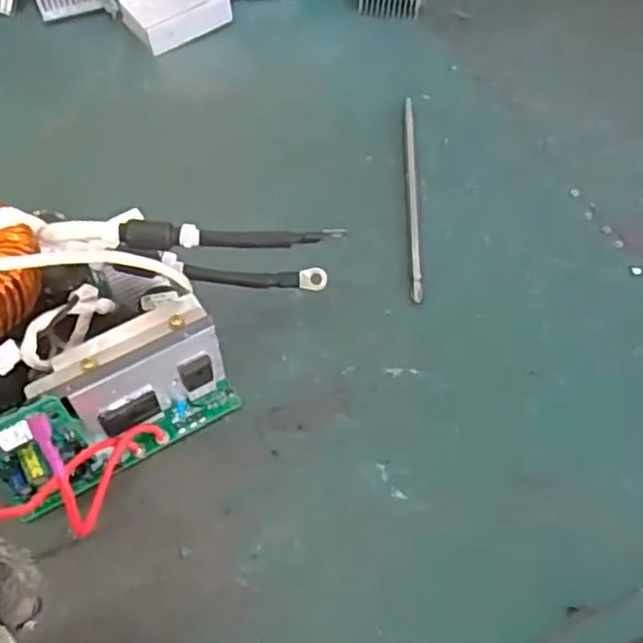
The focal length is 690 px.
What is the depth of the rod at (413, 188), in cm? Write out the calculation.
Opposite edges: (406, 97), (417, 303)
True span ≈ 13.9 cm
Apparent span = √((417 - 406)² + (303 - 97)²) = 206 px
Depth = focal length · true span / apparent span = 690 · 13.9 / 206 = 46.6 cm
